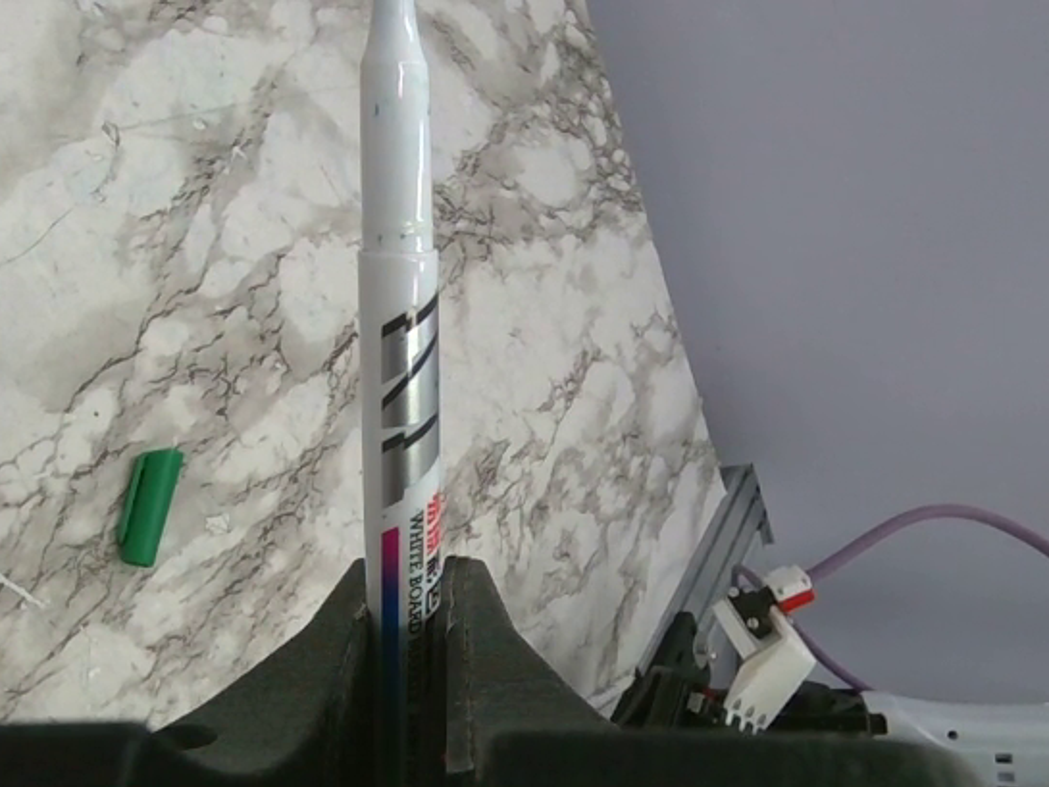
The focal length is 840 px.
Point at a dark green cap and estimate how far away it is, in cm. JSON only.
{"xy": [151, 505], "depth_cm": 28.4}
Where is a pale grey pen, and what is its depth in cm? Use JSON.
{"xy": [399, 289], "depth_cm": 9.9}
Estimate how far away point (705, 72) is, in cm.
63.7
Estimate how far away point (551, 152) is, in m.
0.558
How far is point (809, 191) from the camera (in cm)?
64.6
